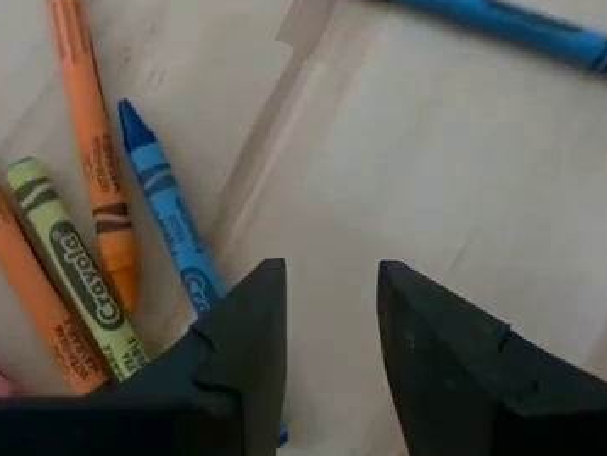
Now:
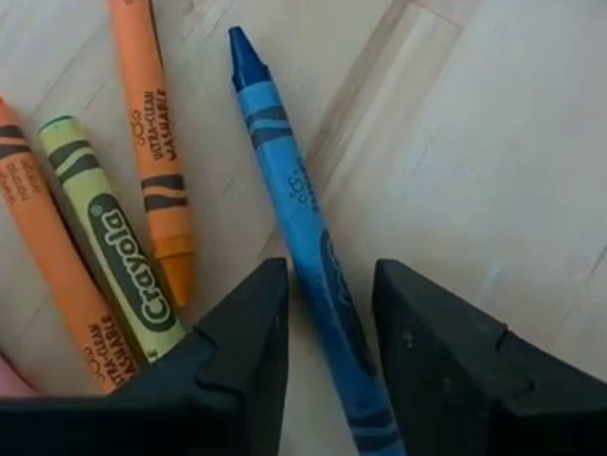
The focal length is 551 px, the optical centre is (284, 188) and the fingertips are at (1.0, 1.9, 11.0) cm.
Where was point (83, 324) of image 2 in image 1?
[49, 327]
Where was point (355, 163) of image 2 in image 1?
[266, 185]
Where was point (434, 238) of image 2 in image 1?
[331, 241]
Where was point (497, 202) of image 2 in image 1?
[380, 210]
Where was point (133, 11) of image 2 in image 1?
[79, 70]
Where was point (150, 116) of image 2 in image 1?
[97, 157]
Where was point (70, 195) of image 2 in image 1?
[34, 223]
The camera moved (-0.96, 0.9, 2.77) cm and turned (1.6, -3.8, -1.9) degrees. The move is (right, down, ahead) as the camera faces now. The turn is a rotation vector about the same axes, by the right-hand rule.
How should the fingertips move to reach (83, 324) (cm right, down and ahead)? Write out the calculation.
Same point in image 1: (49, 327)
Lens distortion: small
Without the rotation = (49, 327) rotated by (-1.6, 3.8, 1.9) degrees = (85, 333)
Disparity in y = 333 - 324 = 9 px, too small to triangulate
Depth ≈ 10.4 cm
Right of the camera = (x - centre x) · depth / focal length = (83 - 284) · 10.4 / 551 = -3.8 cm
Down from the camera = (y - centre y) · depth / focal length = (324 - 188) · 10.4 / 551 = 2.6 cm
Offset = (right, down, depth) - fingertips = (-3.8, 2.6, 10.4) - (1.0, 1.9, 11.0) = (-4.8, 0.7, -0.6) cm
Between the fingers? maybe
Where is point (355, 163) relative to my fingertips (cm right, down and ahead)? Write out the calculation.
Same point in image 1: (266, 185)
Lens distortion: small
Without the rotation = (266, 185) rotated by (-1.6, 3.8, 1.9) degrees = (302, 200)
Disparity in x = 302 - 355 = -53 px
Pixels from centre = 302 - 284 = 18 px
Depth = (focal length · move right - pixels from centre · move ahead) / disparity = (551 · (-0.96) - 18 · 2.77) / (-53) = (-528.96 - 49.86) / (-53) = -578.82 / (-53) = 10.9 cm
Right of the camera = (x - centre x) · depth / focal length = (355 - 284) · 10.9 / 551 = 1.4 cm
Down from the camera = (y - centre y) · depth / focal length = (163 - 188) · 10.9 / 551 = -0.5 cm
Offset = (right, down, depth) - fingertips = (1.4, -0.5, 10.9) - (1.0, 1.9, 11.0) = (0.4, -2.4, -0.1) cm
Between the fingers? no
